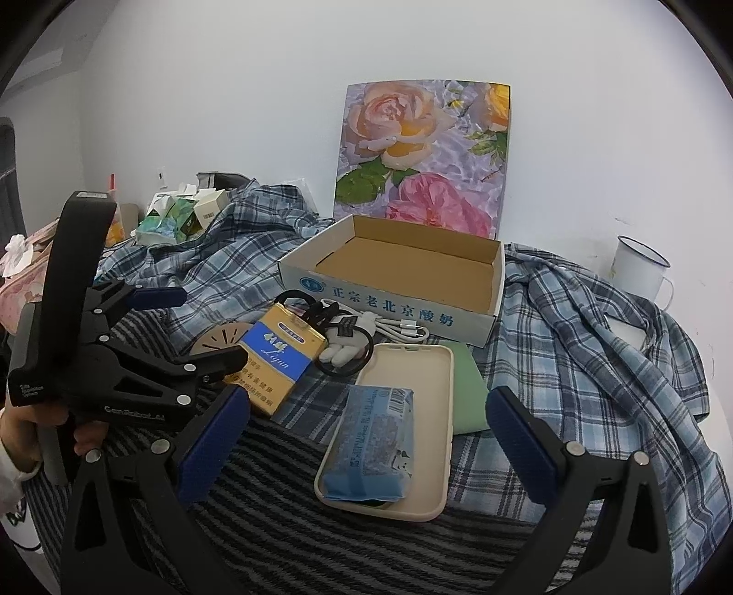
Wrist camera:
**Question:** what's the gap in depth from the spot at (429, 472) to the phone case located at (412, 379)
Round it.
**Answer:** 3 in

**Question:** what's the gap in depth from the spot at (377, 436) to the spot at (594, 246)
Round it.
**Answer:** 10 in

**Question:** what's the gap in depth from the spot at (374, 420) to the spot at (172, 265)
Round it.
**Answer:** 9 in

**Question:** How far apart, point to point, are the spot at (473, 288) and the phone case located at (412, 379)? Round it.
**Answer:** 7 in

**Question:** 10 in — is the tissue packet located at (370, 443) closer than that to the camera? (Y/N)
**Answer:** Y

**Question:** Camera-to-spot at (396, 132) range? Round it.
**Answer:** 16 in

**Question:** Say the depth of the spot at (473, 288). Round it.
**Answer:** 13 in

